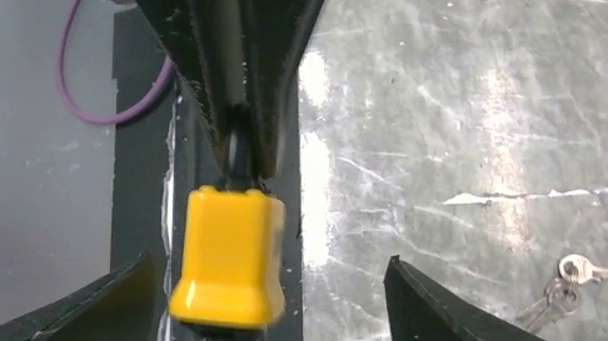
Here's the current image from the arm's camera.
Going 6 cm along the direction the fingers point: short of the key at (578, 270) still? Yes.
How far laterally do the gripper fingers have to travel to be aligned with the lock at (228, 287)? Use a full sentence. Seen from the wrist camera, the lock at (228, 287) is offset from the fingertips by 0.9 cm left.
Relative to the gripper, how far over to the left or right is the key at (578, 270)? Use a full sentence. The lateral move that lines the hand up with the key at (578, 270) is 18.6 cm right.
